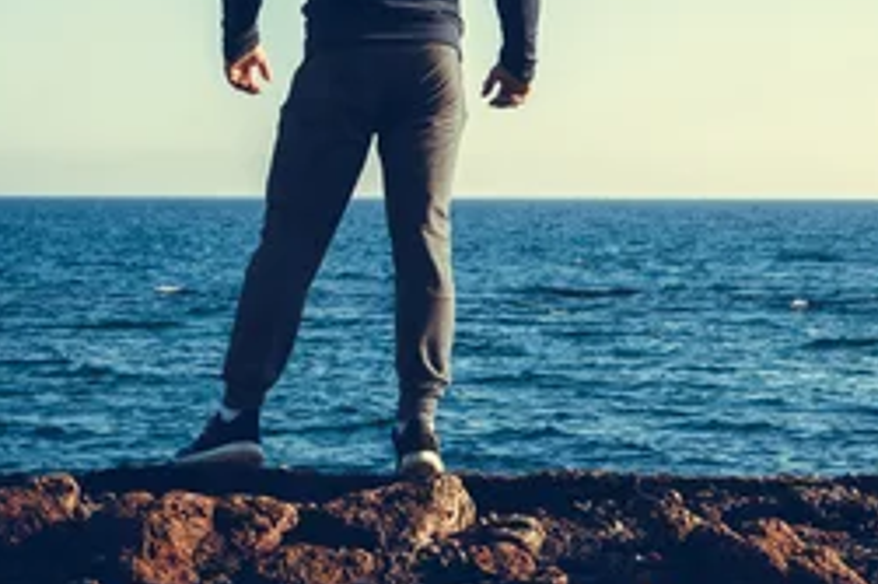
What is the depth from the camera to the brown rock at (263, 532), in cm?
451.2
